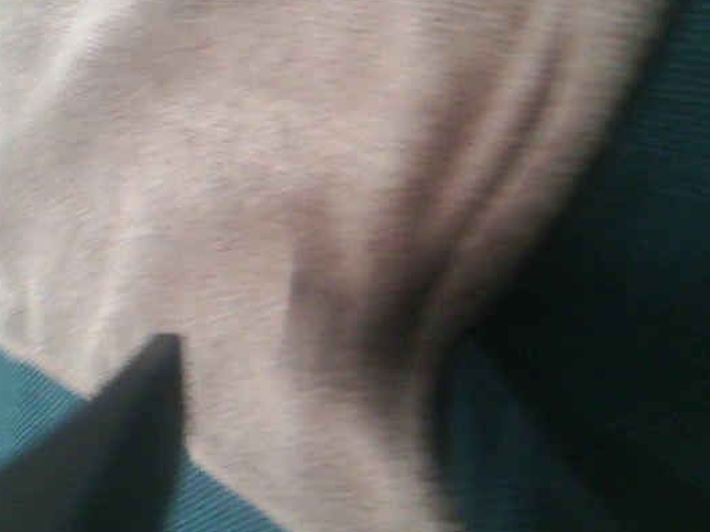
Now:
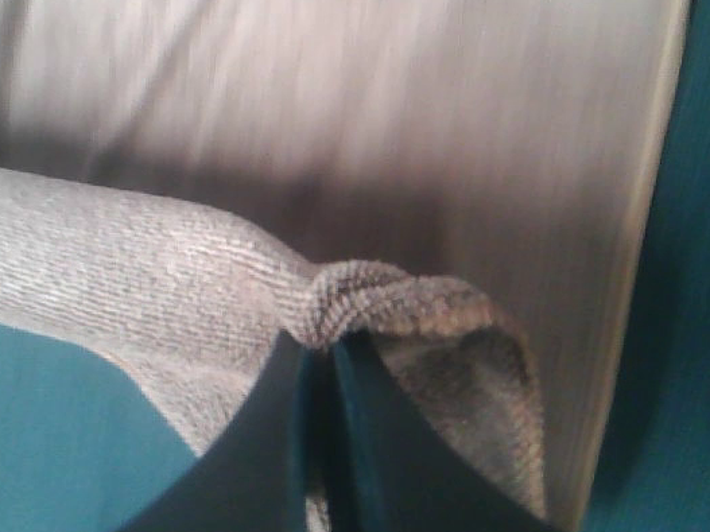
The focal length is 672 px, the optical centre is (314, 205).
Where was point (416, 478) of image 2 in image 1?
on the gripper
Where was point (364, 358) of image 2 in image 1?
on the gripper
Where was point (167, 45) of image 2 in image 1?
out of view
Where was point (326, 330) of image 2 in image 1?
moved
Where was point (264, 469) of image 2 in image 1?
on the gripper
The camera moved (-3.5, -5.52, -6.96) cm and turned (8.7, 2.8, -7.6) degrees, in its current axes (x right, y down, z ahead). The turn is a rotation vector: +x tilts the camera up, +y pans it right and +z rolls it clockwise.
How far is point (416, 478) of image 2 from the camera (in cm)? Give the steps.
Same point in image 1: it moves with the camera, so can't triangulate
Estimated depth ≈ 7.3 cm
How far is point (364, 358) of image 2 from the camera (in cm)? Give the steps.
Same point in image 1: it moves with the camera, so can't triangulate
Estimated depth ≈ 10.3 cm
